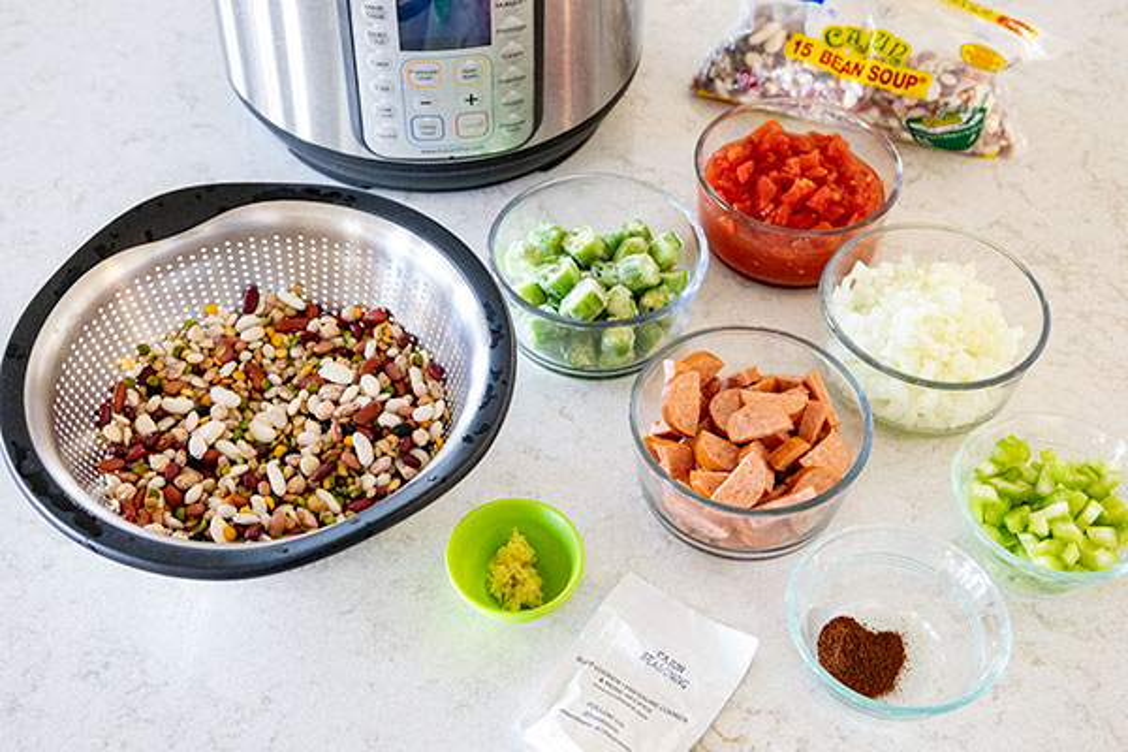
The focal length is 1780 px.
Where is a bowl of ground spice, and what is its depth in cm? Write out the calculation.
Location: (897, 621)
Edge pixels: (792, 578), (1004, 666)
Span in pixels = √((1004 - 792)² + (666 - 578)²) = 230 px
Actual span ≈ 11.7 cm
Distance from the camera = focal length · actual span / span in pixels = 1780 · 11.7 / 230 = 90.5 cm
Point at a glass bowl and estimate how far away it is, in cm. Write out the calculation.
Location: (736, 519)
Edge pixels: (713, 553), (784, 333)
Span in pixels = √((784 - 713)² + (553 - 333)²) = 231 px
Actual span ≈ 11.9 cm
Distance from the camera = focal length · actual span / span in pixels = 1780 · 11.9 / 231 = 91.7 cm
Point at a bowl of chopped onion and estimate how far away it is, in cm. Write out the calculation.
Location: (933, 324)
Edge pixels: (826, 267), (1023, 373)
Span in pixels = √((1023 - 826)² + (373 - 267)²) = 224 px
Actual span ≈ 12.2 cm
Distance from the camera = focal length · actual span / span in pixels = 1780 · 12.2 / 224 = 96.9 cm
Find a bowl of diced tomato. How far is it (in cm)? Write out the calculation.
Location: (792, 187)
Edge pixels: (700, 215), (897, 153)
Span in pixels = √((897 - 700)² + (215 - 153)²) = 207 px
Actual span ≈ 12.1 cm
Distance from the camera = focal length · actual span / span in pixels = 1780 · 12.1 / 207 = 104.0 cm
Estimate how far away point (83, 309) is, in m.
0.941
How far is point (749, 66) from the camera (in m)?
1.129
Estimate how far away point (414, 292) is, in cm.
98.7
